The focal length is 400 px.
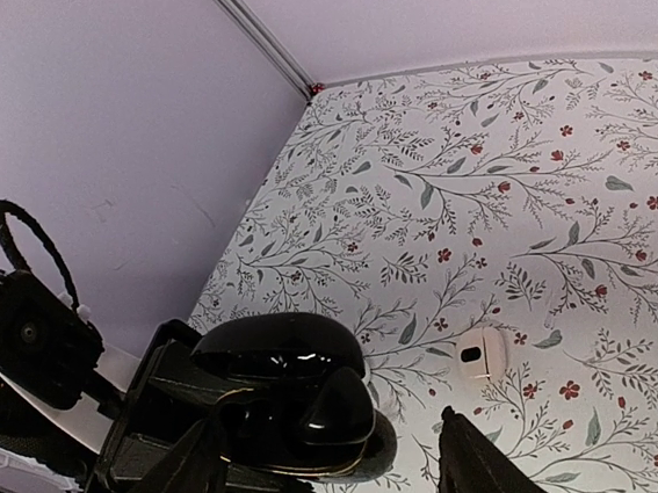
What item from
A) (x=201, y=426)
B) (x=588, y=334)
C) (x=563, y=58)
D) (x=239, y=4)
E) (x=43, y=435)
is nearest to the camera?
(x=201, y=426)

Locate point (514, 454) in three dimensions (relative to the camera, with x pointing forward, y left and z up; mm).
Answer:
(277, -156, -175)

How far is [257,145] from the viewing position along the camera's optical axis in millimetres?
780

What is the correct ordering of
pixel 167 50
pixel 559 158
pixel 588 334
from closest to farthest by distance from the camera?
1. pixel 588 334
2. pixel 559 158
3. pixel 167 50

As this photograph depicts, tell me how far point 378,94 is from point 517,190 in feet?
1.10

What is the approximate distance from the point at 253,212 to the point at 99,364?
0.54 meters

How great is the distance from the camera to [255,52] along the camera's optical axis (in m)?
0.74

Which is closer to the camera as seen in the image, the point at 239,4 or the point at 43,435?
the point at 43,435

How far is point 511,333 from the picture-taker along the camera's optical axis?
334 mm

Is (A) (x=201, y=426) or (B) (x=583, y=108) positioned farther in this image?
(B) (x=583, y=108)

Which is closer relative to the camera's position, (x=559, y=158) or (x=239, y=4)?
(x=559, y=158)

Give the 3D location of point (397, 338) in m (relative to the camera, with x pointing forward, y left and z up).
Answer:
(0.403, -0.071, -0.096)

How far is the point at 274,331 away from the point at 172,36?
69.8 cm

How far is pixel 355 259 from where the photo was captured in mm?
492

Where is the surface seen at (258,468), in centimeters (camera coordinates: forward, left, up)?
(9.2, 1.8, -5.8)

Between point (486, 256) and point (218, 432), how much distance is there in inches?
13.76

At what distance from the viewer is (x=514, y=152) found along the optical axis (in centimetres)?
42.7

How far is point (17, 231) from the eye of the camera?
1.556 ft

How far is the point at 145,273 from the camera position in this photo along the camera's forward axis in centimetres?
64.5

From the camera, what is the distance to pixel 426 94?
0.57m

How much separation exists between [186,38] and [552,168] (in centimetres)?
63.7

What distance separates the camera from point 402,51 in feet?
2.02

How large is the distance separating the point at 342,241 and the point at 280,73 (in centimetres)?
46.7
